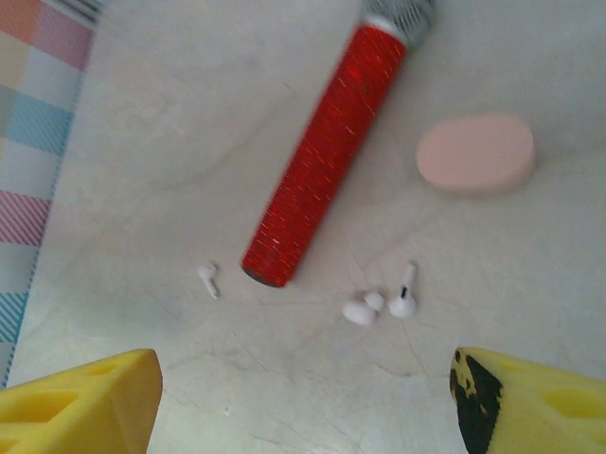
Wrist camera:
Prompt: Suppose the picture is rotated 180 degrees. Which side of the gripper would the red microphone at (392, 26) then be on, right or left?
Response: left

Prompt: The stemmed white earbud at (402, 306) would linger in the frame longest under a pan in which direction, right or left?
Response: right

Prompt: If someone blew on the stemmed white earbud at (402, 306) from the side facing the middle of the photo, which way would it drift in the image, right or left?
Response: right

